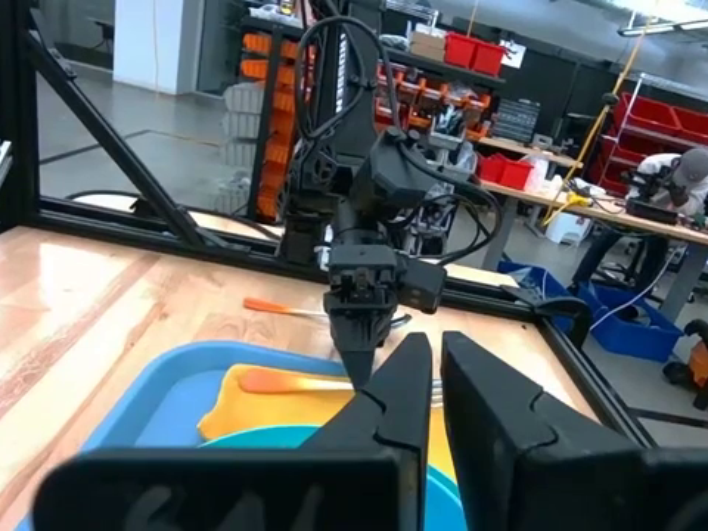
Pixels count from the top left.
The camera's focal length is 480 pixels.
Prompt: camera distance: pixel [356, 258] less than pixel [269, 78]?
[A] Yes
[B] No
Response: A

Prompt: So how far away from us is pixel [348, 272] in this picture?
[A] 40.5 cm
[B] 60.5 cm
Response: A

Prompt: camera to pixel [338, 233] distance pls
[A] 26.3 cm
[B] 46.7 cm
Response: B

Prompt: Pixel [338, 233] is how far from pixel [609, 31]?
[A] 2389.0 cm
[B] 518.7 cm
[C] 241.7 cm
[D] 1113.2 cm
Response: B

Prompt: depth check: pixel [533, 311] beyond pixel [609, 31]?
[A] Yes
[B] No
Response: B

